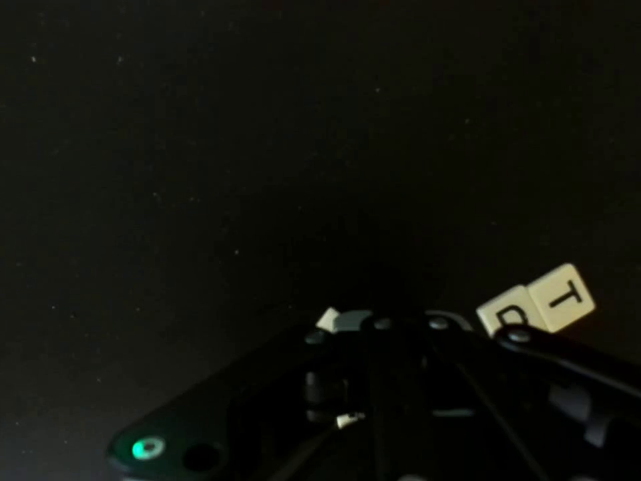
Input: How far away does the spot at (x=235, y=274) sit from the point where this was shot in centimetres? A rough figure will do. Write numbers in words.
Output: seventeen centimetres
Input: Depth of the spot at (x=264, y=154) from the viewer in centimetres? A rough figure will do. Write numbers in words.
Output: seventeen centimetres
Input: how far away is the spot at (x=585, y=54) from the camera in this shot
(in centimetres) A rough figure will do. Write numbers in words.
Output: eighteen centimetres
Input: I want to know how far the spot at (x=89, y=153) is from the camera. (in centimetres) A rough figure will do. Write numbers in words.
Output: sixteen centimetres
